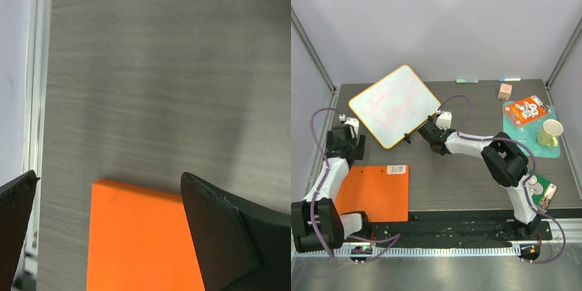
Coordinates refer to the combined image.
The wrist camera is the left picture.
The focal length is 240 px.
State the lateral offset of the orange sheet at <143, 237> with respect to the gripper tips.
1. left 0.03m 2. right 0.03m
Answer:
2
